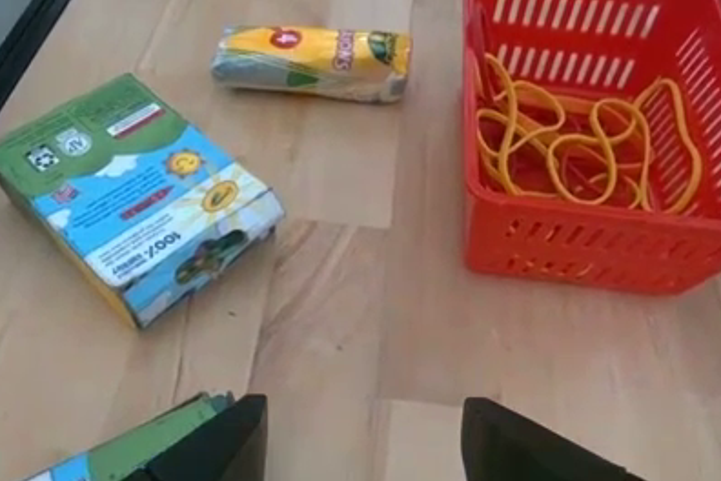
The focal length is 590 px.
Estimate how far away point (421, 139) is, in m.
0.286
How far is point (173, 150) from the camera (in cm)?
23.9
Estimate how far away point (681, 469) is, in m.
0.205
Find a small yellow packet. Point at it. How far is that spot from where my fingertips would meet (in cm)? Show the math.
Where the fingertips would meet: at (375, 419), depth ~ 10.9 cm
Small yellow packet: at (335, 64), depth ~ 28.0 cm
Forward = object depth - fingertip depth = 28.0 - 10.9 = 17.1 cm
Right of the fingertips ~ -0.2 cm
Down from the fingertips ~ -13.8 cm
Distance = sqrt(forward**2 + right**2 + down**2) = sqrt(17.1**2 + (-0.2)**2 + (-13.8)**2) = 22.0 cm
